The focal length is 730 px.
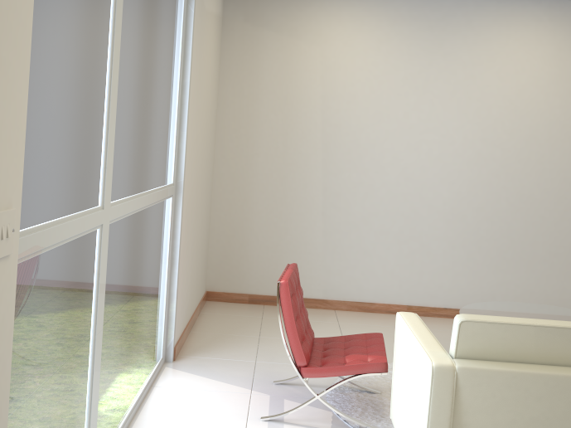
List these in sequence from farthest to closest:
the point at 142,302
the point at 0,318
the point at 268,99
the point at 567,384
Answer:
the point at 268,99 > the point at 142,302 > the point at 567,384 > the point at 0,318

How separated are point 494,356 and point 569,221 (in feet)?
15.1

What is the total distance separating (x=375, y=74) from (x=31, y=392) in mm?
5434

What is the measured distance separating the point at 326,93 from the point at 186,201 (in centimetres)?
238

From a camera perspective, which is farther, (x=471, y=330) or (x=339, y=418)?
(x=339, y=418)

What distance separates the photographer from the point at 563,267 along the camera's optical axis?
7371 millimetres

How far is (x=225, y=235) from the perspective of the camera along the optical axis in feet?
24.1

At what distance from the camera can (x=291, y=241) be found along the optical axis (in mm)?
7354

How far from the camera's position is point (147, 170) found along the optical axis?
4.13 metres

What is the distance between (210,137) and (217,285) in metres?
1.54

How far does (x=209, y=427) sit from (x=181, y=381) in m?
0.79

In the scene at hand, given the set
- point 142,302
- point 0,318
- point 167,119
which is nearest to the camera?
point 0,318

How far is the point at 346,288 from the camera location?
7.40m

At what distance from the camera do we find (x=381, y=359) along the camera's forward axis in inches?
170

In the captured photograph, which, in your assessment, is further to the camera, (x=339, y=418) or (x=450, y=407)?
(x=339, y=418)

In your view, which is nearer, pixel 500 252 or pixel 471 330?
pixel 471 330

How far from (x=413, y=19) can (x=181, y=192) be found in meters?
3.31

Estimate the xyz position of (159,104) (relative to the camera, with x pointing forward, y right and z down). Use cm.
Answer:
(436, -76, -66)

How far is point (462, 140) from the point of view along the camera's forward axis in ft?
23.8

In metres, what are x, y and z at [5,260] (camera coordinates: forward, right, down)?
(1.67, -0.64, 0.11)

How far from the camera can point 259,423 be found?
4303 mm

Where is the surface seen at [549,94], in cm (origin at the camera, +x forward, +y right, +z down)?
(722, 258, -118)

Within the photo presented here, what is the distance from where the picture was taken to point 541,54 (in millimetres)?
7182
